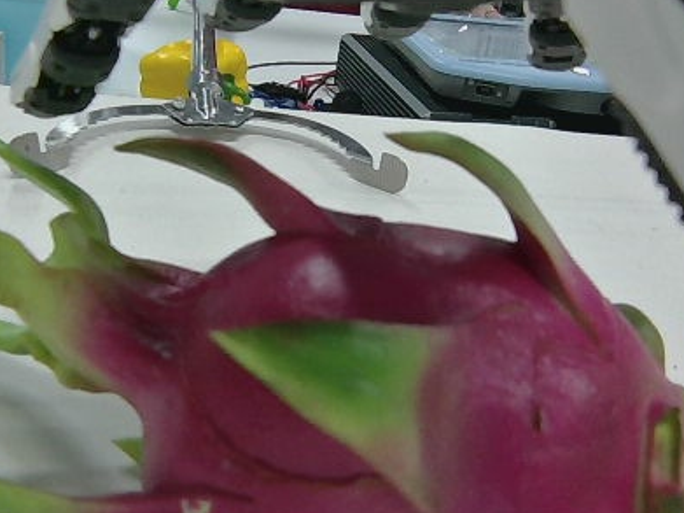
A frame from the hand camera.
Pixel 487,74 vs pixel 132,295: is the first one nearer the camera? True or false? false
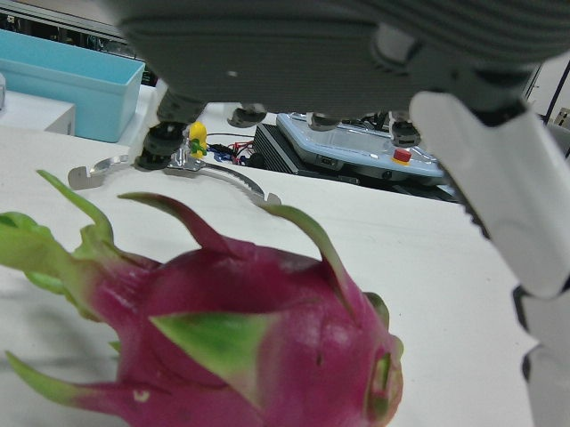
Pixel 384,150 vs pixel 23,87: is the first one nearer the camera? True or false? false
